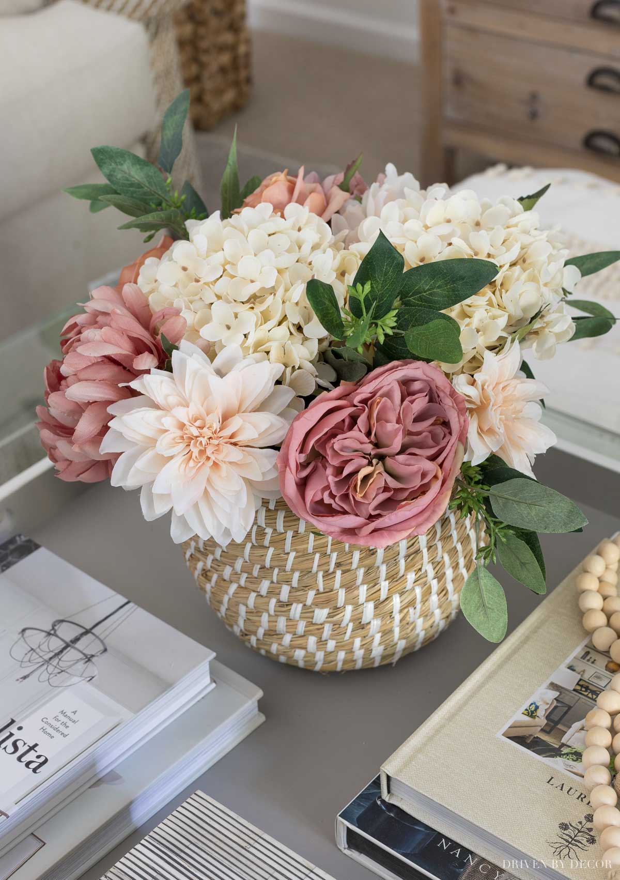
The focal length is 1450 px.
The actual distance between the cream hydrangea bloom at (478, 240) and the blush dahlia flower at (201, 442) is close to 247 millimetres.
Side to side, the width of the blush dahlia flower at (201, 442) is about 133 millimetres.
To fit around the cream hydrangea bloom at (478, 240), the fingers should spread 175 millimetres.
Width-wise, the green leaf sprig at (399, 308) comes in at 120 millimetres.
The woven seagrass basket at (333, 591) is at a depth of 1062 millimetres.
